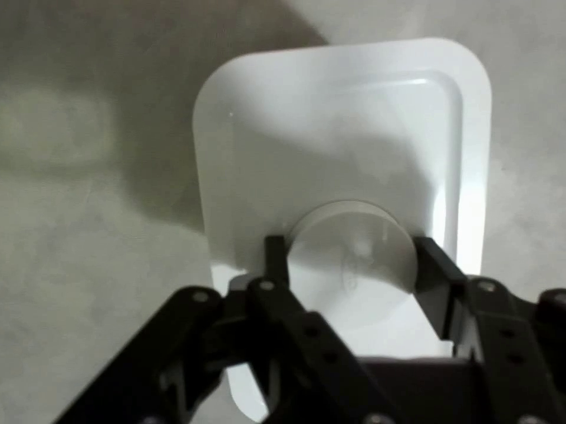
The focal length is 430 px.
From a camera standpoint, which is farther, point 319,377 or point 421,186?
point 421,186

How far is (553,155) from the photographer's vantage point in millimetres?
331

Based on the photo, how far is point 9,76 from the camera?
0.956 ft

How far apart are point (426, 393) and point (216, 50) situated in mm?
264

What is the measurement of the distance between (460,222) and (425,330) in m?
0.049

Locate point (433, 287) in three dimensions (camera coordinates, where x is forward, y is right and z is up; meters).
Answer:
(0.147, 0.051, -0.026)

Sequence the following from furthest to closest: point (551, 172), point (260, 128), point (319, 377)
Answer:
point (551, 172), point (260, 128), point (319, 377)

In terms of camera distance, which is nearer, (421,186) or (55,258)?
(421,186)

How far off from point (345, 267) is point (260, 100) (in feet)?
0.230

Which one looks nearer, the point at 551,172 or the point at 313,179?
the point at 313,179

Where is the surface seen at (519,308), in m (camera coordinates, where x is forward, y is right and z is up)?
(0.125, 0.068, -0.028)

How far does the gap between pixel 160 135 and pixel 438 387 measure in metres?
0.268

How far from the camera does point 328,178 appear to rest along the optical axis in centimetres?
16.8

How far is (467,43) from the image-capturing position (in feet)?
0.987

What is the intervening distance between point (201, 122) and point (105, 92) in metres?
0.175

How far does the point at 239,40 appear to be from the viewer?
29.3 cm

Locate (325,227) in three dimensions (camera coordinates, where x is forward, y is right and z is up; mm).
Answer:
(162, 16, -6)

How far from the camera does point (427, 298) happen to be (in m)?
0.154

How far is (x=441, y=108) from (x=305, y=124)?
2.03 inches

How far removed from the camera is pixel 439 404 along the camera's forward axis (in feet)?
0.276

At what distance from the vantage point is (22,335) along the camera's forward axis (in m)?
0.362

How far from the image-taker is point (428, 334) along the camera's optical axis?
18.7 centimetres

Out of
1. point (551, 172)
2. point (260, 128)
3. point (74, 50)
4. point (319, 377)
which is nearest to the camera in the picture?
point (319, 377)
